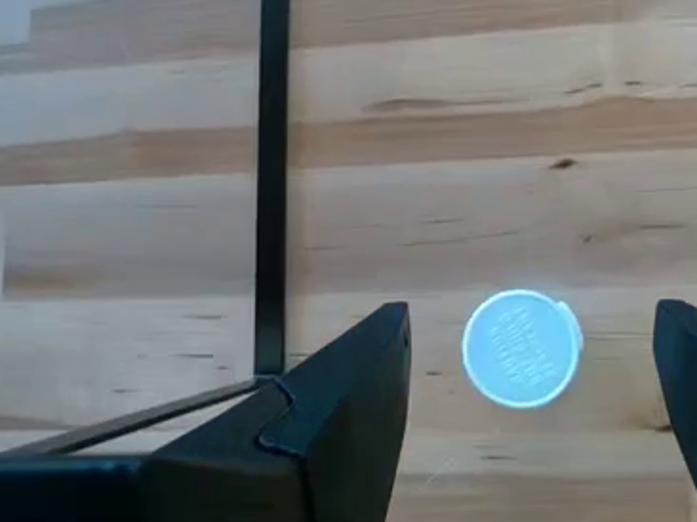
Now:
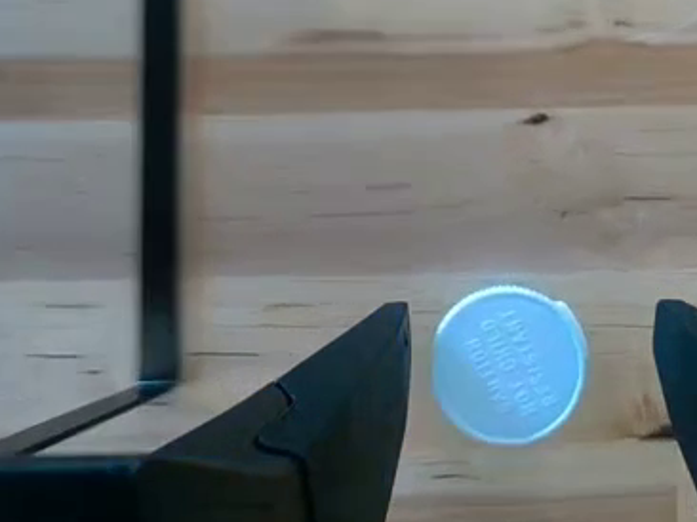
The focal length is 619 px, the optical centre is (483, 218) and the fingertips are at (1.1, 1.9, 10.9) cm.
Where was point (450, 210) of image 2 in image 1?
[494, 239]
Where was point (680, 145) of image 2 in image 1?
[686, 181]
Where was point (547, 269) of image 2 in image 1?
[574, 286]
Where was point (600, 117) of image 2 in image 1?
[616, 160]
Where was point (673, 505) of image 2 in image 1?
[686, 490]
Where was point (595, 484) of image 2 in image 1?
[618, 468]
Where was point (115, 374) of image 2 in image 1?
[238, 369]
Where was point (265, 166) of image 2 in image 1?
[352, 207]
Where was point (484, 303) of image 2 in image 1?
[504, 300]
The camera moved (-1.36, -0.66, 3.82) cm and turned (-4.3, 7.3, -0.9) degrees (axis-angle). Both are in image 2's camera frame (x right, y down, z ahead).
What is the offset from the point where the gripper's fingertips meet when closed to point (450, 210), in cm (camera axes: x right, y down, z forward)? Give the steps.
In image 1: (494, 239)
Lens distortion: small
Corrected for the turn = (494, 239) rotated by (4.3, -7.3, 0.9) degrees = (415, 192)
Disparity in x = 415 − 450 = -35 px
Pixels from centre = 415 − 483 = -68 px
Depth = (focal length × move right − pixels from centre × move ahead) ÷ disparity = (619 × (-1.36) − (-68) × 3.82) ÷ (-35) = (-841.84 − (-259.76)) ÷ (-35) = -582.08 ÷ (-35) = 16.6 cm
Right of the camera = (x − centre x) × depth ÷ focal length = (450 − 483) × 16.6 ÷ 619 = -0.9 cm
Down from the camera = (y − centre y) × depth ÷ focal length = (210 − 218) × 16.6 ÷ 619 = -0.2 cm
From the fingertips = (right, down, depth) − fingertips = (-0.9, -0.2, 16.6) − (1.1, 1.9, 10.9) = (-2.0, -2.1, 5.7) cm
Is that point where the fingertips would close? no
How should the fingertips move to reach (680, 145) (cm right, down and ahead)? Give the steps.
In image 1: (686, 181)
Lens distortion: small
Corrected for the turn = (686, 181) rotated by (4.3, -7.3, 0.9) degrees = (604, 139)
Disparity in x = 604 − 680 = -76 px
Pixels from centre = 604 − 483 = 121 px
Depth = (focal length × move right − pixels from centre × move ahead) ÷ disparity = (619 × (-1.36) − 121 × 3.82) ÷ (-76) = (-841.84 − 462.22) ÷ (-76) = -1304.06 ÷ (-76) = 17.2 cm
Right of the camera = (x − centre x) × depth ÷ focal length = (680 − 483) × 17.2 ÷ 619 = 5.5 cm
Down from the camera = (y − centre y) × depth ÷ focal length = (145 − 218) × 17.2 ÷ 619 = -2.0 cm
From the fingertips = (right, down, depth) − fingertips = (5.5, -2.0, 17.2) − (1.1, 1.9, 10.9) = (4.4, -3.9, 6.3) cm
Is that point where the fingertips would close? no
